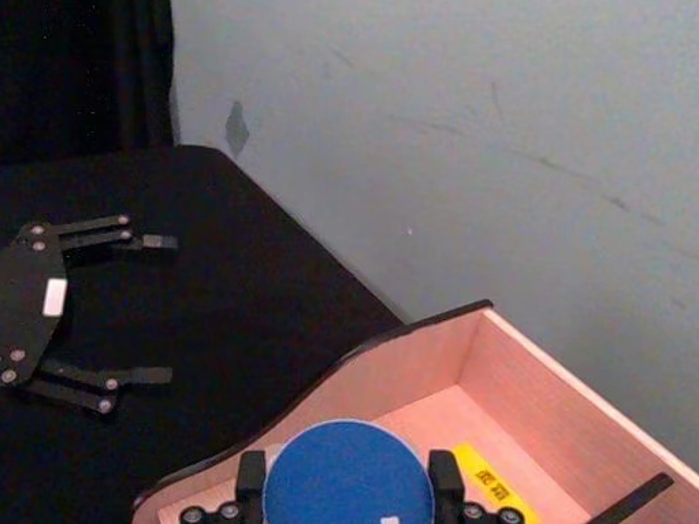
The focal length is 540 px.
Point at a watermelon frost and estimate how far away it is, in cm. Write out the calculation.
Location: (348, 512)
Edge pixels: (264, 500), (432, 500)
Span in the image = 432 - 264 = 168 px
Actual span ≈ 4.7 cm
Distance from the camera = focal length × actual span / span in the image = 540 × 4.7 / 168 = 15.1 cm
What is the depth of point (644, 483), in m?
0.20
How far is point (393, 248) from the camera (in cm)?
48.0
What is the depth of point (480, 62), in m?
0.34
